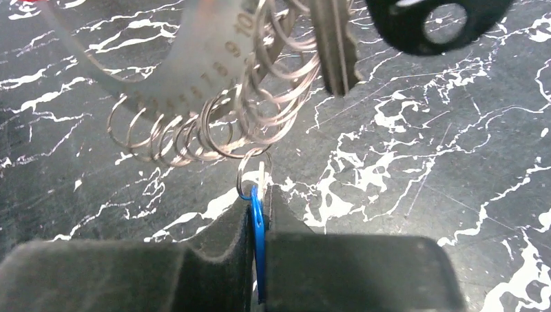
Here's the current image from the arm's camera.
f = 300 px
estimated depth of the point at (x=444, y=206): 0.190 m
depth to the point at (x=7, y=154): 0.218 m
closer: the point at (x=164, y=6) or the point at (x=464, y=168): the point at (x=464, y=168)
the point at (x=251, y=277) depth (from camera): 0.088 m
